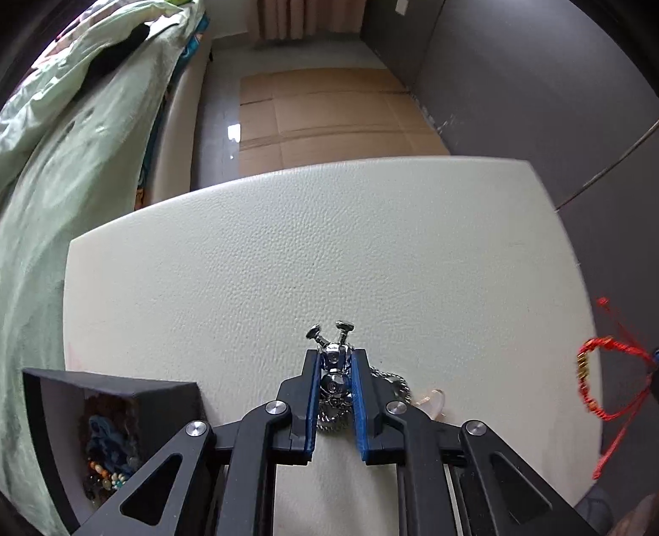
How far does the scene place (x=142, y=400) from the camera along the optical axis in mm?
66

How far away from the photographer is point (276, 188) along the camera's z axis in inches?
6.38

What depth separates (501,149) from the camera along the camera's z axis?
555 mm

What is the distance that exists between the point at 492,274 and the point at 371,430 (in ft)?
0.46

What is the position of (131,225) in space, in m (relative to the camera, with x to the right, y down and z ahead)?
(-0.143, -0.034, 0.147)

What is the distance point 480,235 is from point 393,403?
13.9 centimetres

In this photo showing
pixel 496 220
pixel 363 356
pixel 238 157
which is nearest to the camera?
pixel 363 356

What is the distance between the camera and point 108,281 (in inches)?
5.25

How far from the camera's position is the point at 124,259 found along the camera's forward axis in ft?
0.46

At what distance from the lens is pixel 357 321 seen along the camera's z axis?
13.9 centimetres

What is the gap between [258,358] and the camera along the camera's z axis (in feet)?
0.42

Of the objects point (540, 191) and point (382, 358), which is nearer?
point (382, 358)

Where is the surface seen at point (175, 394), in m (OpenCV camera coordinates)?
(-0.069, 0.054, 0.092)

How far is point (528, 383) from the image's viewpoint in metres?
0.13

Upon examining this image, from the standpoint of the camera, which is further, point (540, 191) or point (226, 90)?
point (226, 90)

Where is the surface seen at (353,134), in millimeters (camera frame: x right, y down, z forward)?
(77, -440, 776)

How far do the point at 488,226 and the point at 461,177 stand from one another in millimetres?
44

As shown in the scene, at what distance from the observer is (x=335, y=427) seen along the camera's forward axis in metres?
0.12

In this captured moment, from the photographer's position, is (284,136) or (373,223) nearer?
(373,223)

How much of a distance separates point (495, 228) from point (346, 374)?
149 millimetres

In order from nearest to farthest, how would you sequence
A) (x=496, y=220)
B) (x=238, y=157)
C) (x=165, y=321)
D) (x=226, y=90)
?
(x=165, y=321)
(x=496, y=220)
(x=238, y=157)
(x=226, y=90)

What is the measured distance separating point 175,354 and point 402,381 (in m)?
0.13

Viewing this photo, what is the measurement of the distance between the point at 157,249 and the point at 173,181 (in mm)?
398
